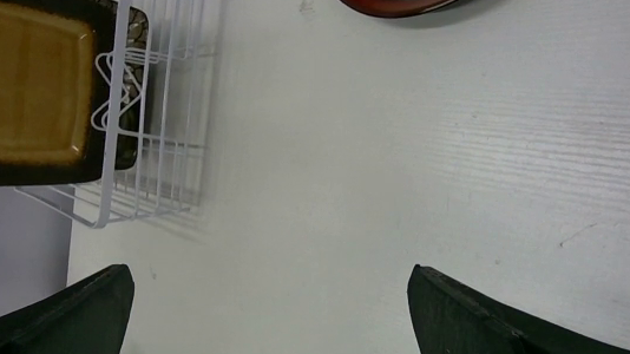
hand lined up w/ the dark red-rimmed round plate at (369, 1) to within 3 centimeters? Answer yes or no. No
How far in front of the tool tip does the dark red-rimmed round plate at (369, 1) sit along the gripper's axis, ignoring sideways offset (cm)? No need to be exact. 24 centimeters ahead.
